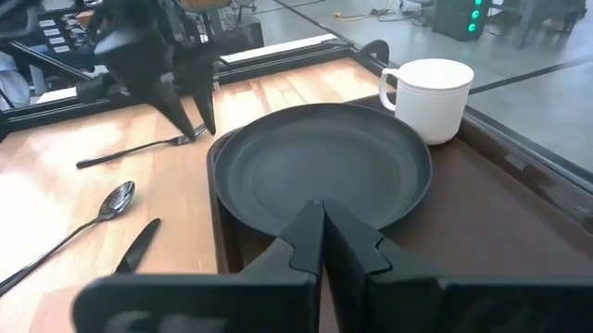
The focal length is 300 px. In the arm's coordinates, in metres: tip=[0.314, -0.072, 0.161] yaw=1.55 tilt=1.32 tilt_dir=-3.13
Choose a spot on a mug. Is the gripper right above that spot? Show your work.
Mug: at (433, 79)
Spot straight below the gripper: below the picture
Error right in the picture ≈ 0.148 m
Error up in the picture ≈ 0.276 m
Picture right, in the arm's axes = (cos(yaw), sin(yaw)) = (cos(1.55), sin(1.55)) = (0.021, 1.000)
Picture up, in the arm's axes = (-sin(yaw), cos(yaw)) = (-1.000, 0.021)
Move = error right × picture right + error up × picture up = 0.148 × (0.021, 1.000) + 0.276 × (-1.000, 0.021) = (-0.273, 0.154) m
Target = tip + move = (0.314, -0.072) + (-0.273, 0.154) = (0.041, 0.082) m
Length of the move = √((-0.273)² + 0.154²) = 0.313 m
Lined up (within 0.02 m)? 0.313 ≥ 0.02, so no
